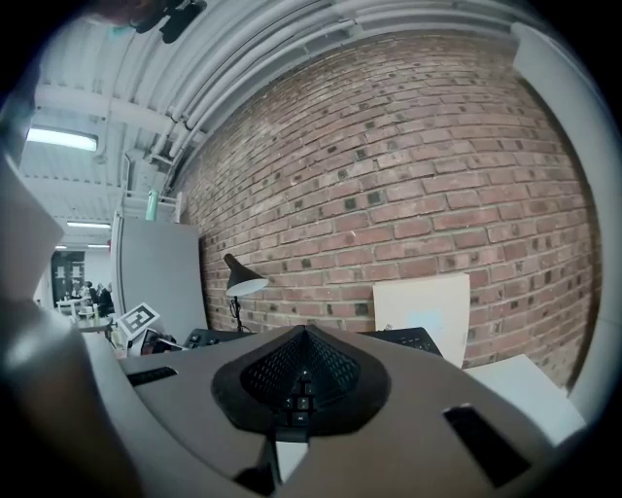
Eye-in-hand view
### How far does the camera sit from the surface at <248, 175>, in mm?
Approx. 727 millimeters

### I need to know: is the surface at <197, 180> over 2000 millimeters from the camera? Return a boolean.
False

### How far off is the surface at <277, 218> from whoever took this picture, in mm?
Approx. 618 millimeters

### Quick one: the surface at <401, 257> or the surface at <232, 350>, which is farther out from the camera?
The surface at <401, 257>

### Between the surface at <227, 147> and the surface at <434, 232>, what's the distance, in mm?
Approx. 1311 millimeters

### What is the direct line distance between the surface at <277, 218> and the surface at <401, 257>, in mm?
Approx. 495 millimeters

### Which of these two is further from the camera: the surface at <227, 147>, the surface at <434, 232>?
The surface at <227, 147>

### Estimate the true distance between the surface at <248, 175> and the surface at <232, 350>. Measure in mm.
Approx. 865 millimeters

